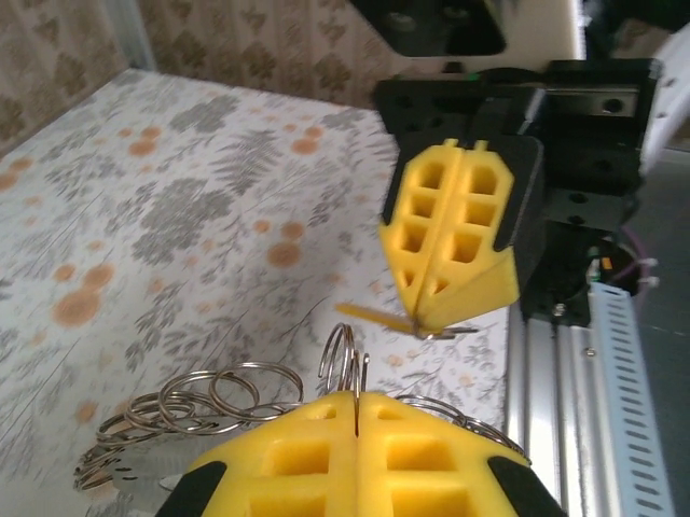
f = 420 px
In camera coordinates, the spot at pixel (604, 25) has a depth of 18 centimeters.
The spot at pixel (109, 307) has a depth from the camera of 43 centimeters.
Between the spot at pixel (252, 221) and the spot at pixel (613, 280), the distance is 43 centimeters.
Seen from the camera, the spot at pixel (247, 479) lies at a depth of 6 centimeters.
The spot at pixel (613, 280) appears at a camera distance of 48 centimeters.
